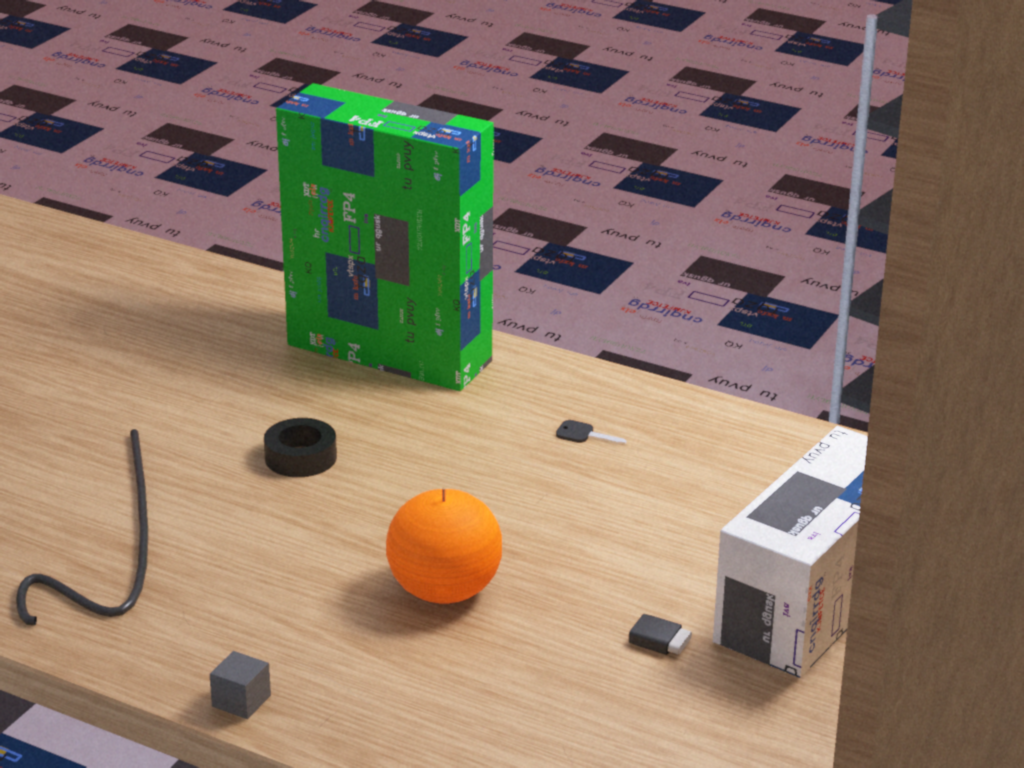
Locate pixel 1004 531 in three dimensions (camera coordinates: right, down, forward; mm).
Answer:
(282, 85, 1285)

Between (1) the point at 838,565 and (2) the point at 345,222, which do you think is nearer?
(1) the point at 838,565

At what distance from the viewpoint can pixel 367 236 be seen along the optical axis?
5.696 ft

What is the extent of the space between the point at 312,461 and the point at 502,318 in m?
1.989

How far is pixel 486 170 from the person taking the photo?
5.609 ft

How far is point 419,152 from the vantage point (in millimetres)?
1676

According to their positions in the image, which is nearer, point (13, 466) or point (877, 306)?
point (13, 466)

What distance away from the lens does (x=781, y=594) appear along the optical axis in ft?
4.708

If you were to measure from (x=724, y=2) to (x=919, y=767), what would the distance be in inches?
148.15

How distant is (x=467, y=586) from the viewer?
1.494 m

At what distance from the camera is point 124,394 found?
175.8 centimetres

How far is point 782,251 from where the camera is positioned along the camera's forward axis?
12.608ft

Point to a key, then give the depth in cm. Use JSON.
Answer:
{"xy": [582, 433], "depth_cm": 170.8}

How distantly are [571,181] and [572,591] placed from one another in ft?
8.494

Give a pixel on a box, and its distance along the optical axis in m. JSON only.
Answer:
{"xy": [793, 559], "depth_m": 1.417}

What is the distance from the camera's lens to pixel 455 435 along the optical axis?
171.0 centimetres

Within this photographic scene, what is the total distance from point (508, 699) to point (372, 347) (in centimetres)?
43.3

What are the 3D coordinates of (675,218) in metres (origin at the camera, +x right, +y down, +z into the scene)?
(0.288, -0.291, 3.949)
